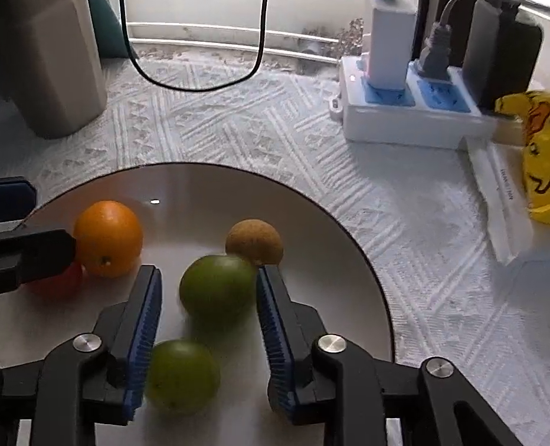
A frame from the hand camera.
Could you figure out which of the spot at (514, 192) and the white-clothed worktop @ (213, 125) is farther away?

The white-clothed worktop @ (213, 125).

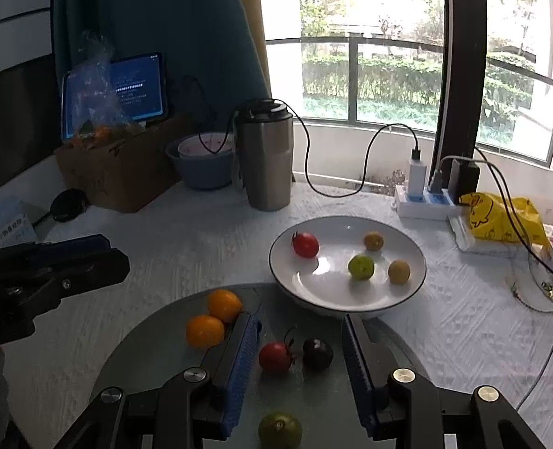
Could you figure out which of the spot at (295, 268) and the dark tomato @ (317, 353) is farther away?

The spot at (295, 268).

